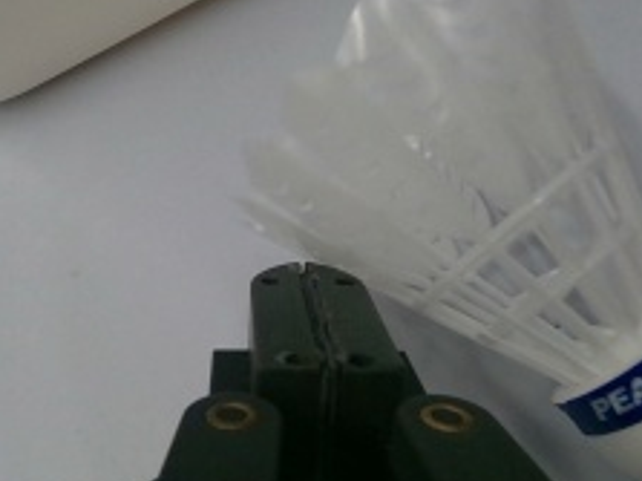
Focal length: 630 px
Q: distance between the spot at pixel 179,185 and the spot at pixel 427,200?
[1] 0.018 m
[2] 0.068 m
[3] 0.035 m
[4] 0.009 m
2
what depth is the spot at pixel 427,200 at
[1] 0.102 m
[2] 0.183 m
[3] 0.058 m
[4] 0.032 m
1
What's the depth of the spot at pixel 395,36 in this frame?
[1] 0.124 m
[2] 0.193 m
1
What's the camera depth reading for the spot at pixel 119,396?
[1] 0.127 m
[2] 0.250 m
[3] 0.064 m
[4] 0.494 m
1
